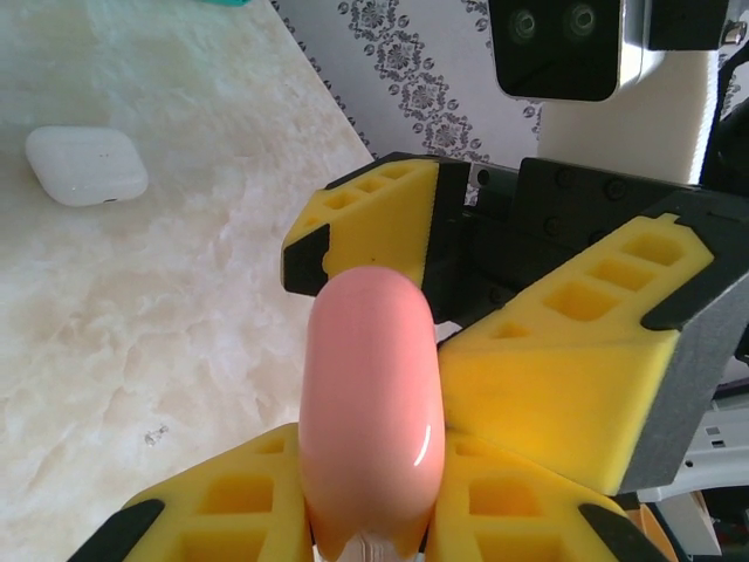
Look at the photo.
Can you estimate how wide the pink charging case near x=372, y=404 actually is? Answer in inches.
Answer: Around 0.8 inches across.
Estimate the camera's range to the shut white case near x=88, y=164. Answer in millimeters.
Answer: 249 millimeters or so.
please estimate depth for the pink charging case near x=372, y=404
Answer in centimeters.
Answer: About 5.8 centimeters.
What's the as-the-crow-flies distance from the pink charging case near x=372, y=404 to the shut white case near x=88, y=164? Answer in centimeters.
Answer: The distance is about 25.8 centimeters.
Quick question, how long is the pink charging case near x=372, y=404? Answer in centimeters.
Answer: I'd put the pink charging case near x=372, y=404 at 3.8 centimeters.
